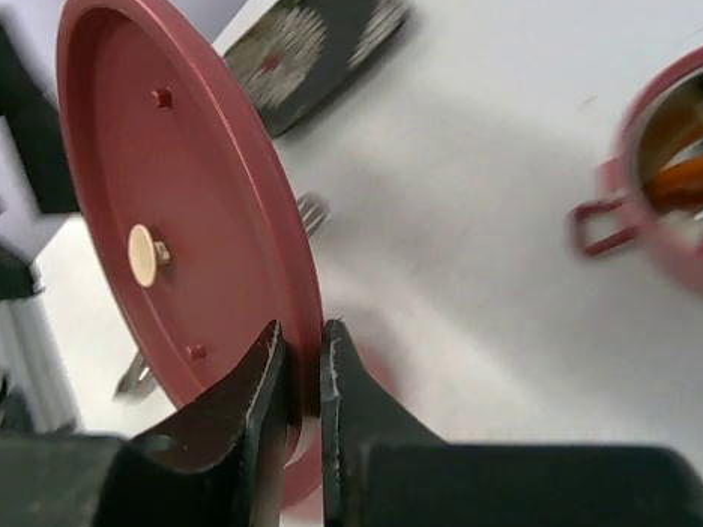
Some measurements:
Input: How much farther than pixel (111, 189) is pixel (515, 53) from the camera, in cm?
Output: 28.9
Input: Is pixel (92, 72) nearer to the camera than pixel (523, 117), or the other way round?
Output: pixel (92, 72)
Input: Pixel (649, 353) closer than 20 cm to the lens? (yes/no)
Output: No.
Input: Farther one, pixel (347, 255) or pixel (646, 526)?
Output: pixel (347, 255)
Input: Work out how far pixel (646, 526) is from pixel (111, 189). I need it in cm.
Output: 21.2
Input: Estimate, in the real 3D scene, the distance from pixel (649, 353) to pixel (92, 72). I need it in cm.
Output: 33.1
